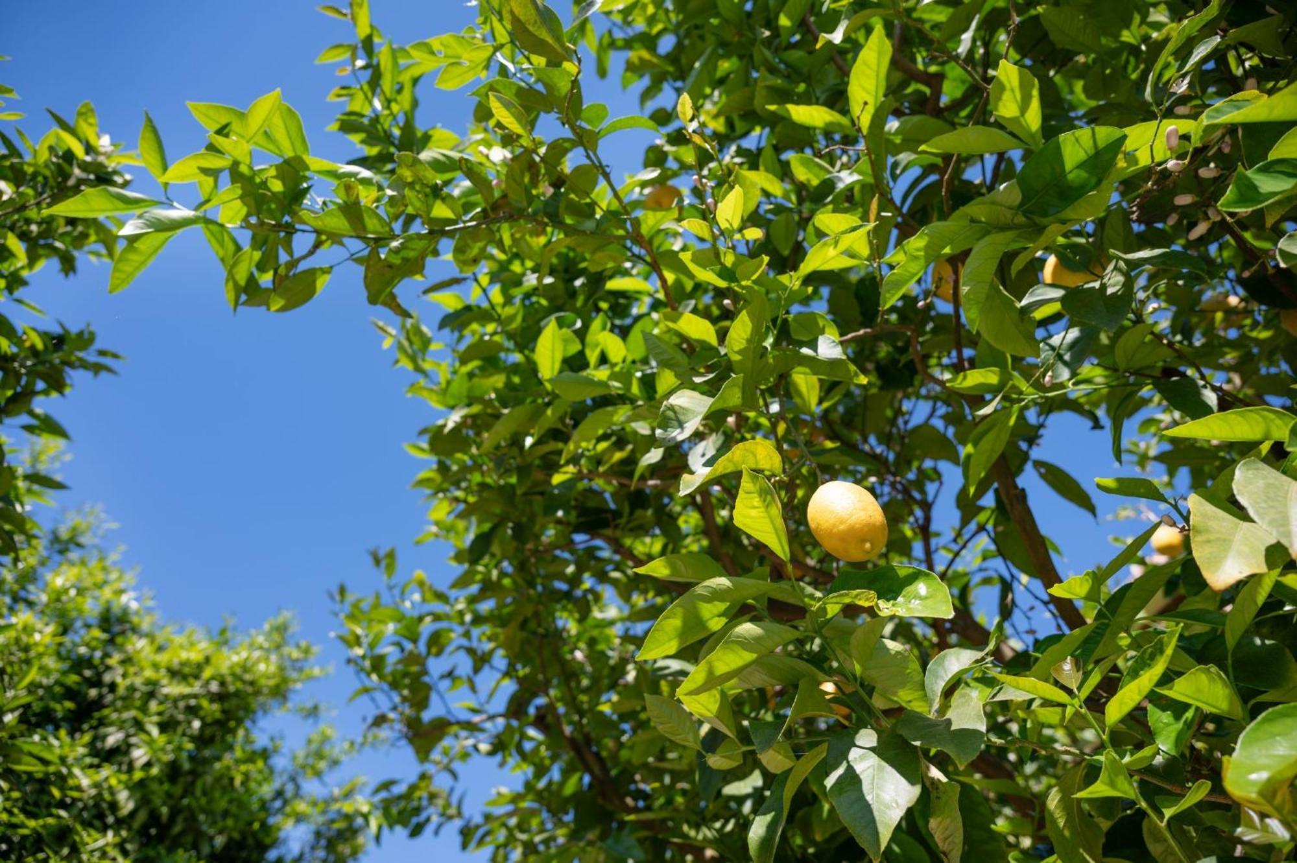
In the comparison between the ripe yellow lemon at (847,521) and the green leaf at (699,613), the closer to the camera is the green leaf.
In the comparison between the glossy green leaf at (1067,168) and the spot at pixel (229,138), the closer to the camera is the glossy green leaf at (1067,168).
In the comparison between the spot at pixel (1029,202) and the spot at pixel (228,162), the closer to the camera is the spot at pixel (1029,202).
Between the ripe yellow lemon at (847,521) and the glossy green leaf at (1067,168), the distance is 29 centimetres.
